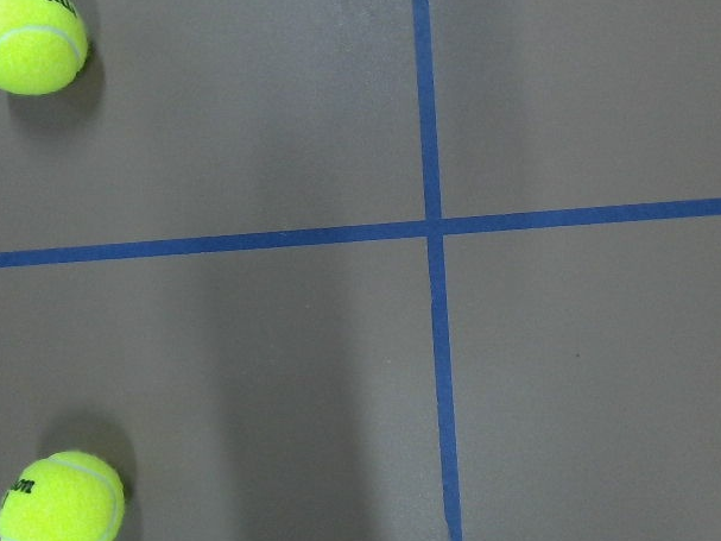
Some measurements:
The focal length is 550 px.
viewer distance to the surface at (x=228, y=533)	35.9 centimetres
the surface at (x=409, y=401) depth from viewpoint	34.9 centimetres
the surface at (x=228, y=533) / the surface at (x=460, y=146) distance	29.1 centimetres
straight-line distance the surface at (x=688, y=238) to the surface at (x=567, y=62)	13.0 centimetres
line length the surface at (x=568, y=363) to the surface at (x=409, y=401)	10.1 centimetres
the surface at (x=568, y=363) z-depth	34.2 centimetres
distance from camera to the surface at (x=255, y=71)	35.0 centimetres
the surface at (x=460, y=146) distance from viewpoint	34.3 centimetres
